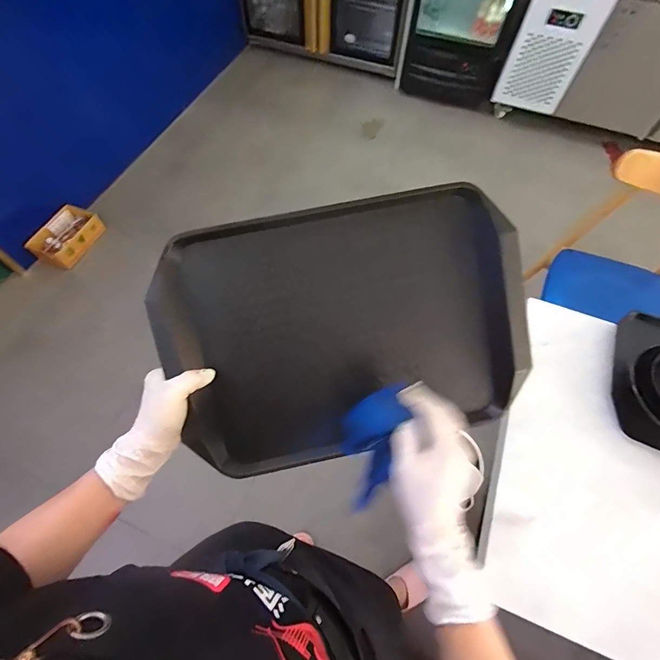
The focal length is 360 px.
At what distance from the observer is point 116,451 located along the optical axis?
37.4 centimetres

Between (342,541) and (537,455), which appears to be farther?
(342,541)

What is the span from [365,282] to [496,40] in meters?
2.458

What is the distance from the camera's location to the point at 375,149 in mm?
2166

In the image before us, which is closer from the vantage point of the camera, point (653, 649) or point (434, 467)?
point (434, 467)

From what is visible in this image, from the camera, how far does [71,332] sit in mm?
1827

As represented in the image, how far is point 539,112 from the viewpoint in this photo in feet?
7.185

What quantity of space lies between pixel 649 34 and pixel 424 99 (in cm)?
112.9

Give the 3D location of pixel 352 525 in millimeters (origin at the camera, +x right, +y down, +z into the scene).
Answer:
(76, 662, 1209)

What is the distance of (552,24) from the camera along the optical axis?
183.6cm

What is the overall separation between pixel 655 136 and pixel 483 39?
1113 mm

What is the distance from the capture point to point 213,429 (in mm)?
436

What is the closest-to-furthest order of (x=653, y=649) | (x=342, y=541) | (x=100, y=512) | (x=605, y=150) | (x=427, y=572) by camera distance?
(x=427, y=572) < (x=100, y=512) < (x=653, y=649) < (x=342, y=541) < (x=605, y=150)

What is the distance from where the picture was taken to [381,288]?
439mm

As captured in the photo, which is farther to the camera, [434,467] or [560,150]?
[560,150]

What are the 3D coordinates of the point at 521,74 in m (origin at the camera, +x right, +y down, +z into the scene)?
(1.109, -1.478, 2.064)

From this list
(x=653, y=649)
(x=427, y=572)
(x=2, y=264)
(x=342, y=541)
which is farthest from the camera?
(x=2, y=264)

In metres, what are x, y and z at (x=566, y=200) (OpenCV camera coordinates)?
(1.489, -0.812, 2.245)

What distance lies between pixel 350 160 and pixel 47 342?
1.916 meters

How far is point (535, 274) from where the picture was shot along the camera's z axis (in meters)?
1.438

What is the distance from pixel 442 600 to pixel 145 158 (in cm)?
229.6

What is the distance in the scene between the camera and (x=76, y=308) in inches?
70.26

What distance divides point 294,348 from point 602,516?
0.604 meters
